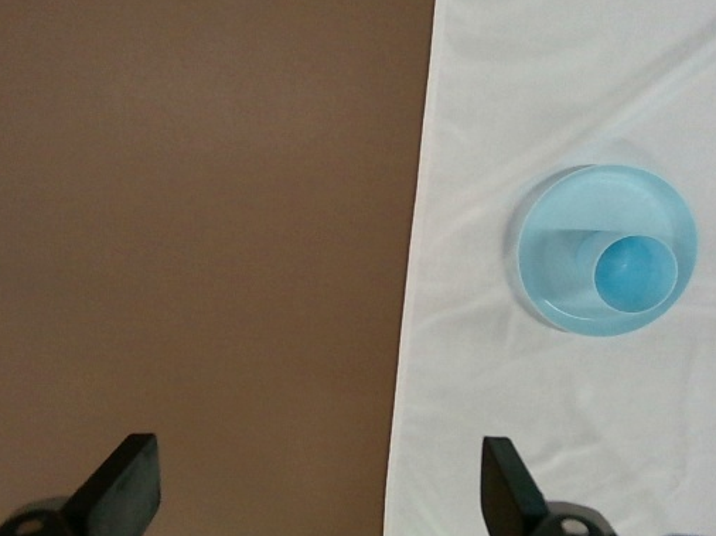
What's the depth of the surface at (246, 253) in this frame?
~618 millimetres

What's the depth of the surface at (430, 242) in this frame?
~601 millimetres

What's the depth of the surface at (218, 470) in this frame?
~677 millimetres

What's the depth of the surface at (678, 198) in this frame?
~571 millimetres

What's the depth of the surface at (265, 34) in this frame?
~569 millimetres

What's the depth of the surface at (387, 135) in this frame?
~581 millimetres

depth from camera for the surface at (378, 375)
~636 millimetres

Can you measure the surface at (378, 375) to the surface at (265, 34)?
~394 millimetres

